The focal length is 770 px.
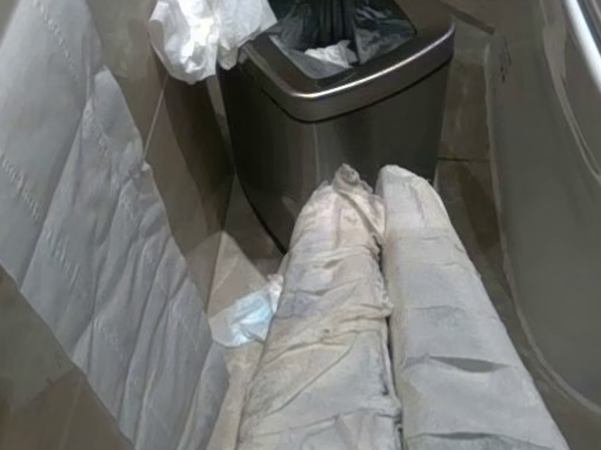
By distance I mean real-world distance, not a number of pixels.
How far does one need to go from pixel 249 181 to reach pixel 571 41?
402 mm

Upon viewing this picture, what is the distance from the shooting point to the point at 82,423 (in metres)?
0.526

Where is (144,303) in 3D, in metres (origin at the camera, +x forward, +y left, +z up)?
(0.358, 0.074, -0.037)

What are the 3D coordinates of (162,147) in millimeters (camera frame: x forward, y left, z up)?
(667, 120, 67)

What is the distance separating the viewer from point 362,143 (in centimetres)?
67.9

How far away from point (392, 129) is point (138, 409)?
1.307 feet

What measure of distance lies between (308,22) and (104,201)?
531 mm

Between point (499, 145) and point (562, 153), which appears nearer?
point (562, 153)

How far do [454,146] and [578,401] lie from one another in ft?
1.143

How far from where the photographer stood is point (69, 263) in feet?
0.919

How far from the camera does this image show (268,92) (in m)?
0.637

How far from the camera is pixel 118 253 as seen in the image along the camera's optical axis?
1.064 feet

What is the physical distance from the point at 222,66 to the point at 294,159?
0.335 feet

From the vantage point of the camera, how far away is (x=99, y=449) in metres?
0.558

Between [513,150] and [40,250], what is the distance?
639mm

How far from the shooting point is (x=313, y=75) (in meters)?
0.641

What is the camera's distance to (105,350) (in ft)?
1.050

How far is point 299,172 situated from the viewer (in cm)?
69.5

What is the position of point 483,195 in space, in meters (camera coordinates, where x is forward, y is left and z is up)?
(0.905, -0.215, 0.034)
